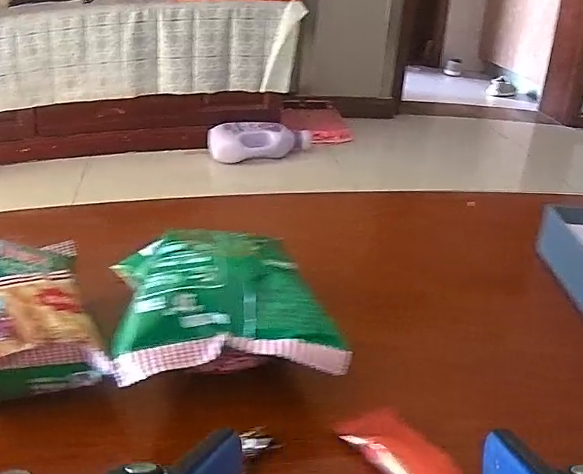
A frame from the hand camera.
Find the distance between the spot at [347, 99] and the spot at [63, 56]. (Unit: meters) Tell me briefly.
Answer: The spot at [347, 99] and the spot at [63, 56] sit about 1.16 metres from each other.
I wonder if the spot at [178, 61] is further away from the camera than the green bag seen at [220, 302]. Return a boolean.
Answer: true
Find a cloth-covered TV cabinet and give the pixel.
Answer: [112, 48]
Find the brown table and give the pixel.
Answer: [428, 255]
